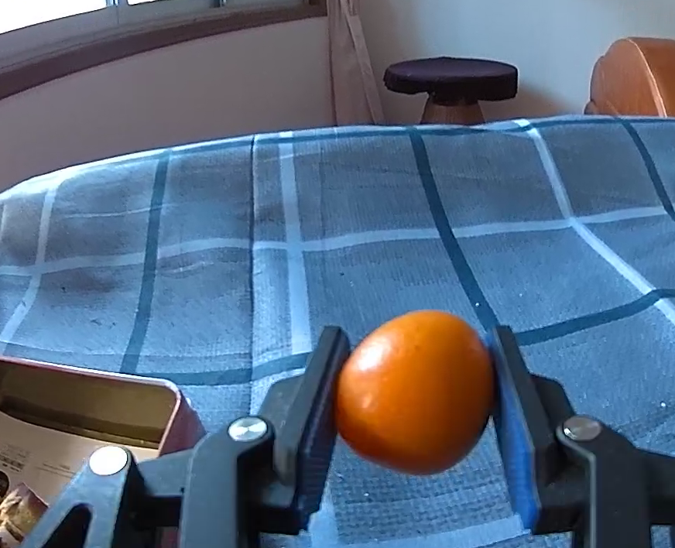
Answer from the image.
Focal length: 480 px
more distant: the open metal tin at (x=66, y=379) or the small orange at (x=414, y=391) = the open metal tin
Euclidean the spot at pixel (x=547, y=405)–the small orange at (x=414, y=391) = 2.7 cm
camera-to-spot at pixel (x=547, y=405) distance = 8.5 cm
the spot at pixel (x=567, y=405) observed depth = 8.5 cm
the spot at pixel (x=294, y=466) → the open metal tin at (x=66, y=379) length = 15.5 cm
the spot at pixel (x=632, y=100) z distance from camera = 113.9 cm
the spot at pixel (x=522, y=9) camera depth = 192.7 cm
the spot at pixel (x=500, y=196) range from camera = 33.7 cm
